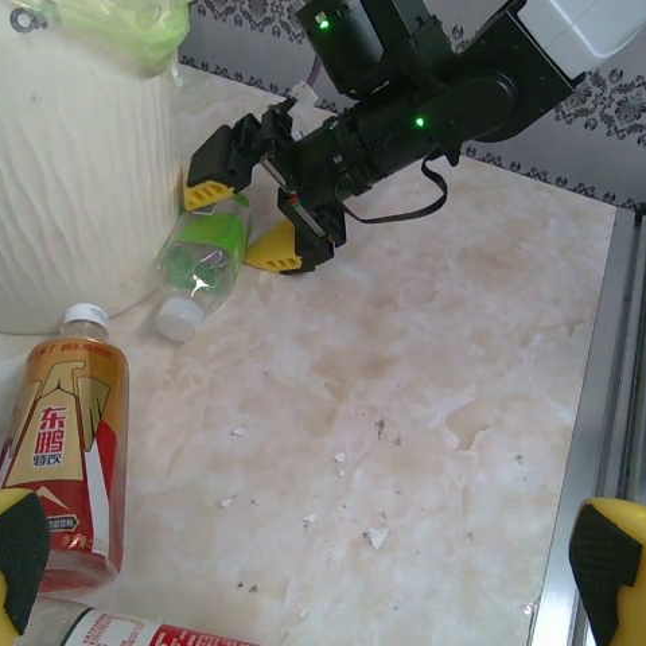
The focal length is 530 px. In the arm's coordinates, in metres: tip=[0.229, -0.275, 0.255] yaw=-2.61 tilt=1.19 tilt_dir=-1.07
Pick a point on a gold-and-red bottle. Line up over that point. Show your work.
Gold-and-red bottle: pixel (66, 443)
Spot straight below the gripper: below the picture
Error right in the picture ≈ -0.118 m
Error up in the picture ≈ 0.107 m
Picture right, in the arm's axes = (cos(yaw), sin(yaw)) = (cos(-2.61), sin(-2.61)) = (-0.862, -0.507)
Picture up, in the arm's axes = (-sin(yaw), cos(yaw)) = (0.507, -0.862)
Move = error right · picture right + error up · picture up = -0.118 · (-0.862, -0.507) + 0.107 · (0.507, -0.862) = (0.156, -0.032) m
New position = tip + move = (0.229, -0.275) + (0.156, -0.032) = (0.385, -0.307) m
Length of the move = √(0.156² + (-0.032)²) = 0.159 m
Already lined up (within 0.02 m)? 0.159 ≥ 0.02, so no
